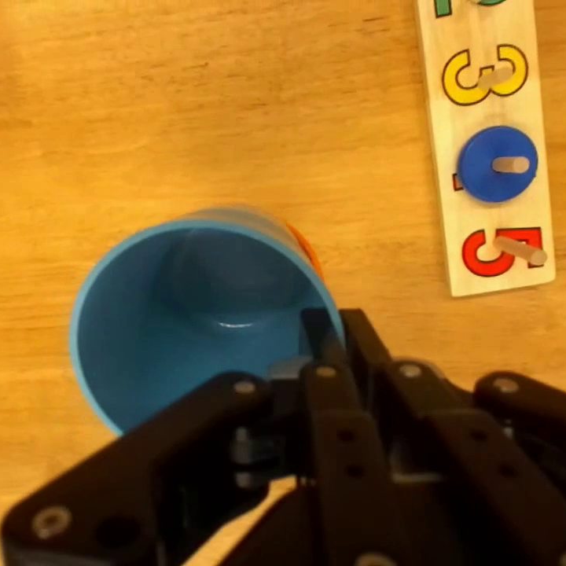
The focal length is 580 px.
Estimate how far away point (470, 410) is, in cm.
10.6
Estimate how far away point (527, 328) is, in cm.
32.5
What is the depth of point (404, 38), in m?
0.305
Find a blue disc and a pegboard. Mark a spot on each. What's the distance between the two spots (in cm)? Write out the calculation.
Blue disc: pixel (479, 166), depth ≈ 29.8 cm
Pegboard: pixel (475, 115), depth ≈ 29.9 cm
Gap in the image plane ≈ 2.7 cm
Depth gap = 29.9 - 29.8 = 0.1 cm
Straight-line distance = sqrt(gap in the image plane^2 + depth gap^2) = sqrt(2.7^2 + 0.1^2) = 2.7 cm
